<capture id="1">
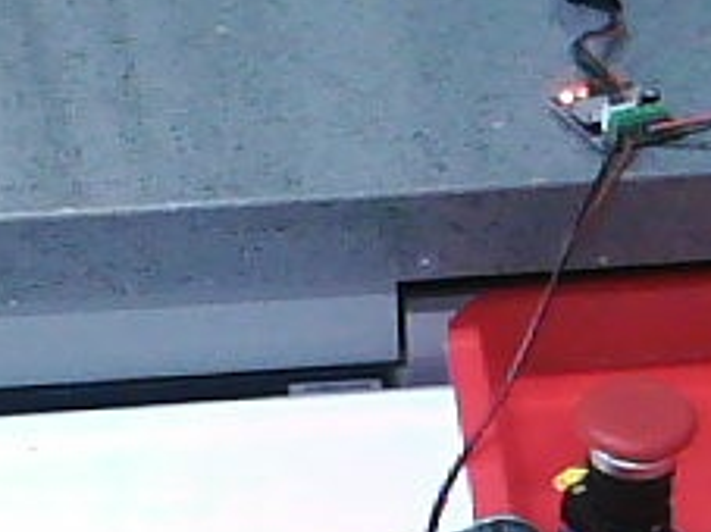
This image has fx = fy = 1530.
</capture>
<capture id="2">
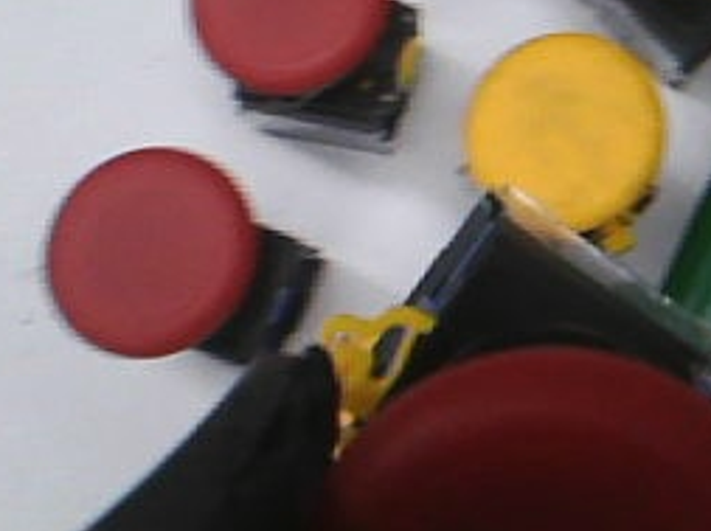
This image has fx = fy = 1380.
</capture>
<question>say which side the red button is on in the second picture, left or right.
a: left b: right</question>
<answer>a</answer>
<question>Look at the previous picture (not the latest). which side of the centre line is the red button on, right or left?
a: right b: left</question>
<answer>a</answer>
